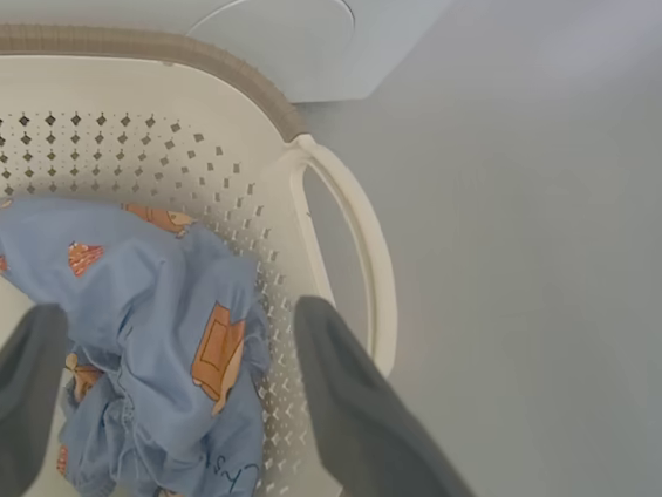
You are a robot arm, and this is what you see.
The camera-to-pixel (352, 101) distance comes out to 46.6 cm.
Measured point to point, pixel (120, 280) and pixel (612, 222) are 43.7 cm apart.
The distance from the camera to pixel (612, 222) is 54.7 cm.
